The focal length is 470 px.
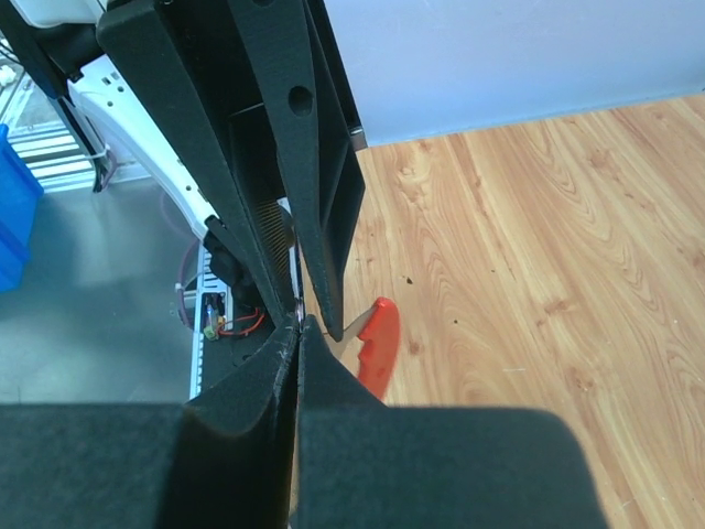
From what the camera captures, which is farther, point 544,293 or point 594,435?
point 544,293

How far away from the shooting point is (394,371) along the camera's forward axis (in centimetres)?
51.3

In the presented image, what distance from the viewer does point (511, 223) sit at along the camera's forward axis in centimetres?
62.5

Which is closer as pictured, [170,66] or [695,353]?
[170,66]

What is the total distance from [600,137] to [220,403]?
76.9cm

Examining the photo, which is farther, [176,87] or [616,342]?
[616,342]

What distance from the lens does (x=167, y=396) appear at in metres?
0.519

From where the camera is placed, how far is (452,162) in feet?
2.298

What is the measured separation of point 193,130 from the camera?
150mm

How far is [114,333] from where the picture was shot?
0.558m

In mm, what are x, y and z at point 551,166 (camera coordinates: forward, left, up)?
(682, -277, 137)

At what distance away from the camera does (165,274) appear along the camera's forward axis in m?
0.608

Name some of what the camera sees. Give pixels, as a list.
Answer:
- red strip (377, 343)

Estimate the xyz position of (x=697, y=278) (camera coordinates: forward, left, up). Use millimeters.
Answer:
(560, -390, -16)

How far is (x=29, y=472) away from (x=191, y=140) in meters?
0.137

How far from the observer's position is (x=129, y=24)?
0.437ft

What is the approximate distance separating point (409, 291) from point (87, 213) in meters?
0.493

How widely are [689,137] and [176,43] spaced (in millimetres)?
779
